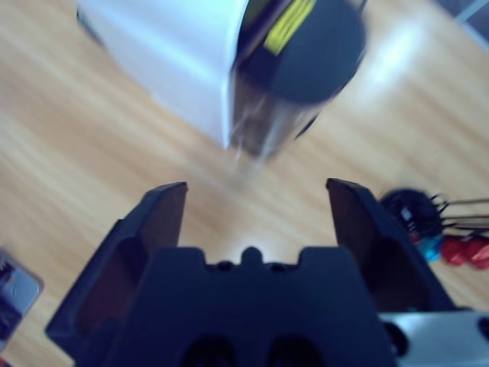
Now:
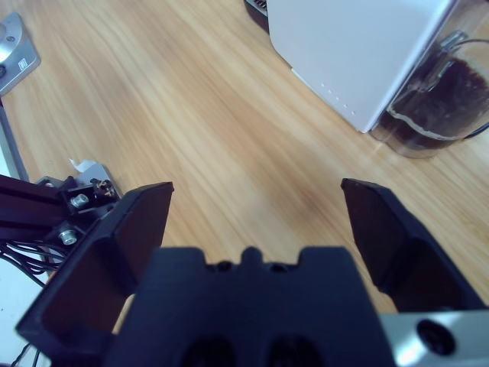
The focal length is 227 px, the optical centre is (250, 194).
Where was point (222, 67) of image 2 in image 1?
[79, 100]
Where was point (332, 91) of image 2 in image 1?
[190, 118]
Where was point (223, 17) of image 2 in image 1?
[65, 43]
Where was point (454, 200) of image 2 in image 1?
[297, 186]
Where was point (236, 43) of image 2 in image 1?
[87, 72]
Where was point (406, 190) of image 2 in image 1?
[264, 187]
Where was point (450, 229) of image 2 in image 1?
[297, 207]
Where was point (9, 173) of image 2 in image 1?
out of view
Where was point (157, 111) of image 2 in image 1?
[20, 160]
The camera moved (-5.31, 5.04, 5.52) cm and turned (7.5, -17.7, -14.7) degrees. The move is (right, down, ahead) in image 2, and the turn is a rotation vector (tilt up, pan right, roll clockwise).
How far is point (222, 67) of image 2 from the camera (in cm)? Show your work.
Same point in image 1: (79, 100)
Lens distortion: small
Corrected for the turn = (79, 100) rotated by (-7.5, 17.7, 14.7) degrees = (194, 119)
Parallax in y = 119 - 67 = 52 px
Pixels from centre = 119 - 194 = -75 px
Depth = (focal length · move down - pixels from centre · move ahead) / parallax = (227 · 5.04 - (-75) · 5.52) / 52 = (1144.08 - (-414)) / 52 = 1558.08 / 52 = 30.0 cm
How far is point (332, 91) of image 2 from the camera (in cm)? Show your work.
Same point in image 1: (190, 118)
Lens distortion: small
Corrected for the turn = (190, 118) rotated by (-7.5, 17.7, 14.7) degrees = (278, 148)
Parallax in y = 148 - 91 = 57 px
Pixels from centre = 148 - 194 = -46 px
Depth = (focal length · move down - pixels from centre · move ahead) / parallax = (227 · 5.04 - (-46) · 5.52) / 57 = (1144.08 - (-253.92)) / 57 = 1398 / 57 = 24.5 cm
